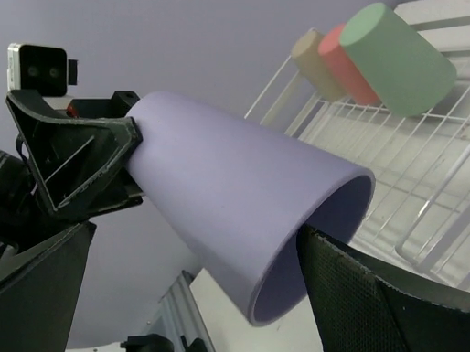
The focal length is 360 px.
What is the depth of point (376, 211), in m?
0.472
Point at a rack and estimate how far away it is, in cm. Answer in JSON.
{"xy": [419, 226], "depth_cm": 41.3}
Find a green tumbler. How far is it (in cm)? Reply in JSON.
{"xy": [409, 73], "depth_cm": 41.4}
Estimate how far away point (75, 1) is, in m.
0.588
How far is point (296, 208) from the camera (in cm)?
12.5
